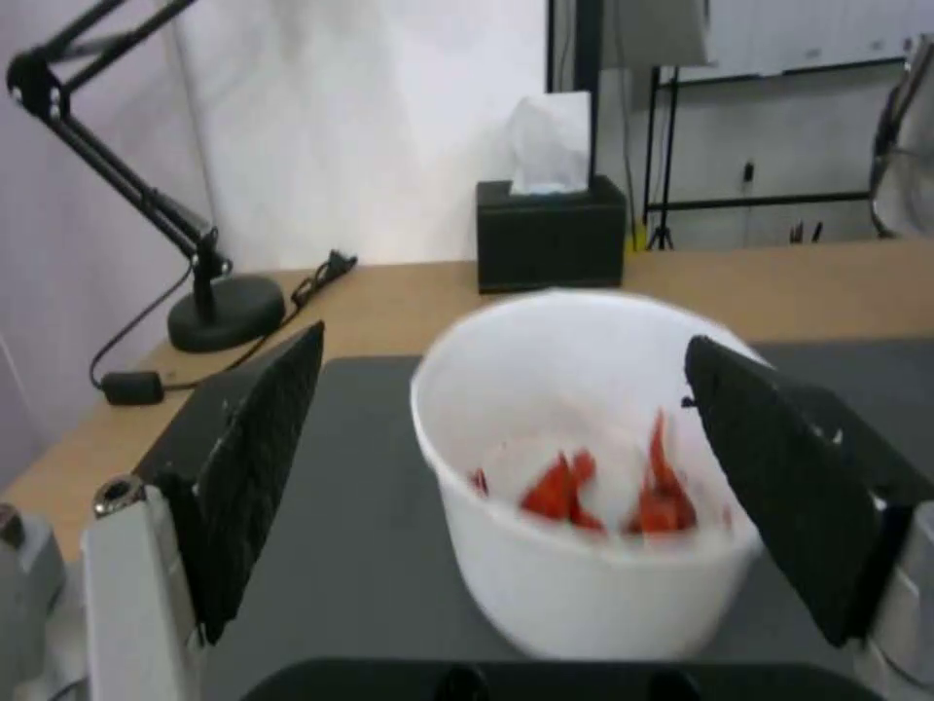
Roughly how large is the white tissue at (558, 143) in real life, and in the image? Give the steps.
Physical size ~ 10.6 cm
Opposite edges: (511, 143), (589, 143)
Size in the image = 589 - 511 = 78 px
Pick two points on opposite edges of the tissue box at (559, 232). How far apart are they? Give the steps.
Physical size ~ 20.1 cm
Opposite edges: (476, 237), (626, 229)
Size in the image = sqrt((626 - 476)**2 + (237 - 229)**2) = 150 px
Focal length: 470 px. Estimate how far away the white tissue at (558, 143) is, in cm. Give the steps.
Depth = focal length * physical size / size in the image = 470 * 10.6 / 78 = 63.9 cm
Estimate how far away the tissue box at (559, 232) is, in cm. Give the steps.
Depth = focal length * physical size / size in the image = 470 * 20.1 / 150 = 63.0 cm
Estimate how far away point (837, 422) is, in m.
0.08
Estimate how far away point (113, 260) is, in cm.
76.3
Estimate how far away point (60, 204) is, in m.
0.73
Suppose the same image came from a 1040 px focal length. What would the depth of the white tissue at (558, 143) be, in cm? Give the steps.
Depth = focal length * physical size / size in the image = 1040 * 10.6 / 78 = 141.3 cm
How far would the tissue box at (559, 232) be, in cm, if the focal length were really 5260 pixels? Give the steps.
Depth = focal length * physical size / size in the image = 5260 * 20.1 / 150 = 704.8 cm
